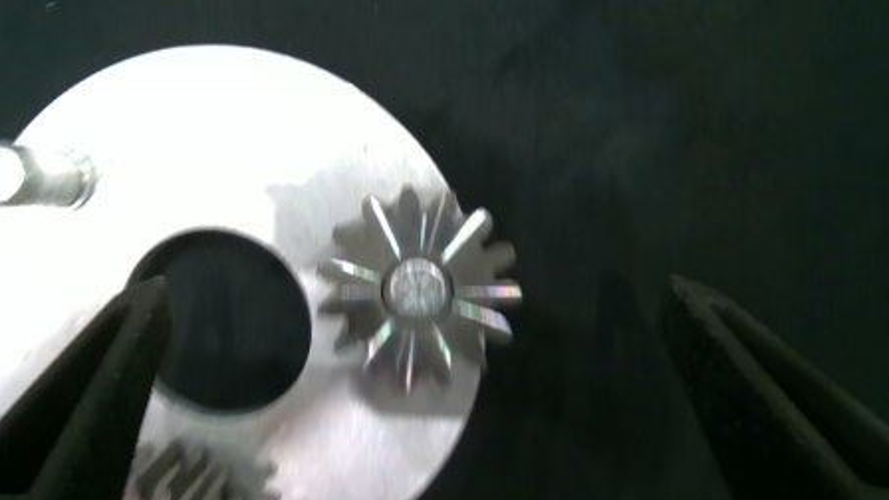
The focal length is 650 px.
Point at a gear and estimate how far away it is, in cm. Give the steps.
Pixel: (411, 268)
Endpoints: (325, 312), (512, 260)
Size in the image = √((512 - 325)² + (312 - 260)²) = 194 px
True size ≈ 3.6 cm
Distance from the camera = focal length × true size / size in the image = 650 × 3.6 / 194 = 12.1 cm
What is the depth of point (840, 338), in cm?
15.8
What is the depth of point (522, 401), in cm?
16.9
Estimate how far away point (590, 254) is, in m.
0.16
